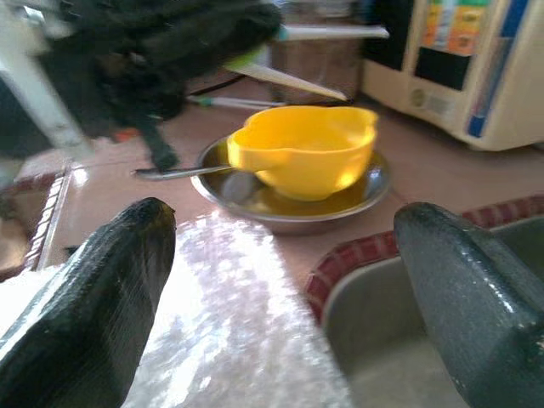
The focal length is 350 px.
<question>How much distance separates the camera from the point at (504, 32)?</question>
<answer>~28.6 centimetres.</answer>
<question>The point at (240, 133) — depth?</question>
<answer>~28.7 centimetres.</answer>
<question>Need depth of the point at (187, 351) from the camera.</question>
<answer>~15.8 centimetres.</answer>
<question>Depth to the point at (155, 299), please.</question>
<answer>~8.3 centimetres.</answer>
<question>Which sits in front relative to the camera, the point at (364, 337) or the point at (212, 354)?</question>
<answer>The point at (212, 354).</answer>
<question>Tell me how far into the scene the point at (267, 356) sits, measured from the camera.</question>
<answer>~15.6 centimetres.</answer>
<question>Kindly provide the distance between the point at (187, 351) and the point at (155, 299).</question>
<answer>~8.9 centimetres.</answer>
